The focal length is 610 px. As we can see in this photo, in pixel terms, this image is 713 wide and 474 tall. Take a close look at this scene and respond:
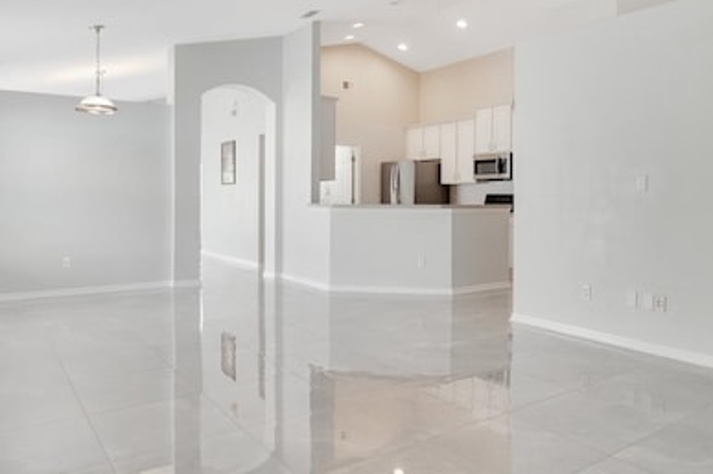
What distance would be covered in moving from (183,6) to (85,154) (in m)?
2.24

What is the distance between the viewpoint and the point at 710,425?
3141 mm

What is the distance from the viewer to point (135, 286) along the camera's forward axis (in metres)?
7.69

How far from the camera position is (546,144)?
5.25 metres

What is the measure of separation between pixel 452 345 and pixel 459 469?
7.30 ft

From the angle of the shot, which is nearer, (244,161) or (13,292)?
(13,292)

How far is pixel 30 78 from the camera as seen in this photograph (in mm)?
9464

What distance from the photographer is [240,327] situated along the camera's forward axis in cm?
556

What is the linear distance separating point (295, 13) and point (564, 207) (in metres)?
3.90

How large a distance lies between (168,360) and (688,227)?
379 centimetres

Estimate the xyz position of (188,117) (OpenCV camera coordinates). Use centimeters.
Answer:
(-213, -153, 777)

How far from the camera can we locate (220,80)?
807 centimetres

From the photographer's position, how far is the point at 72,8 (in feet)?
19.2

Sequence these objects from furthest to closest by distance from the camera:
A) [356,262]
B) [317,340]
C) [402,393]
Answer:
[356,262] > [317,340] > [402,393]

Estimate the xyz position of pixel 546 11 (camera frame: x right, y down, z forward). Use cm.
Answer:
(245, -290, 768)

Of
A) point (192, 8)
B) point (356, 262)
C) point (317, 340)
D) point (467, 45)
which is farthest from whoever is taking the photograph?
point (467, 45)

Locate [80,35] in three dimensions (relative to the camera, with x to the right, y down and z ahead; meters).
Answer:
(-3.16, -2.31, 6.96)

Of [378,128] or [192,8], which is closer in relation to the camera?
[192,8]

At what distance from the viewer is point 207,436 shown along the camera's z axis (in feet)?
9.97

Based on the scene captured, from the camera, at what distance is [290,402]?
3.50 m

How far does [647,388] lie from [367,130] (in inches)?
287

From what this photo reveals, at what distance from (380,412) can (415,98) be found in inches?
331

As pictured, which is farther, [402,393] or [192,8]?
[192,8]
